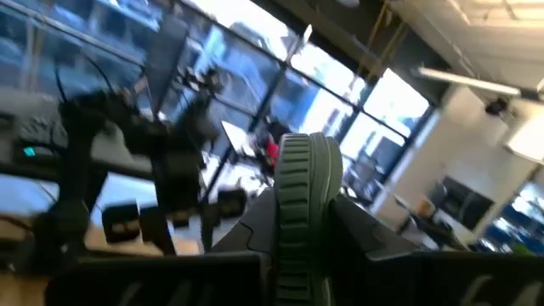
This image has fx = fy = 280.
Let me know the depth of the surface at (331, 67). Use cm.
421.9

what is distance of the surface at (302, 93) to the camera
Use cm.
425.9

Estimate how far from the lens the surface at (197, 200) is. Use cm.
43.9

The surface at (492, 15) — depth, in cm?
301.3

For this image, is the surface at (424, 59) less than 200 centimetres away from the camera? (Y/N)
N.

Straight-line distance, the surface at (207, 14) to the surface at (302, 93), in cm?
171.4

